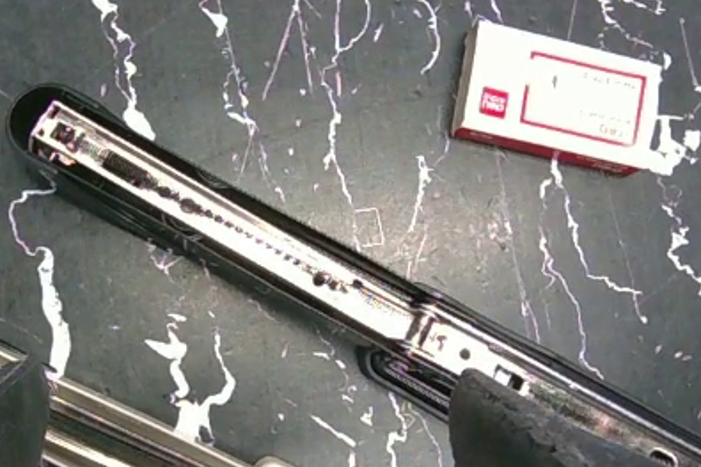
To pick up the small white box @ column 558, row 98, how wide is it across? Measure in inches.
1.6in

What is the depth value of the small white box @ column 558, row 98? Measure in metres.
0.265m

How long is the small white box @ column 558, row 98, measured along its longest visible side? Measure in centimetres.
7.1cm

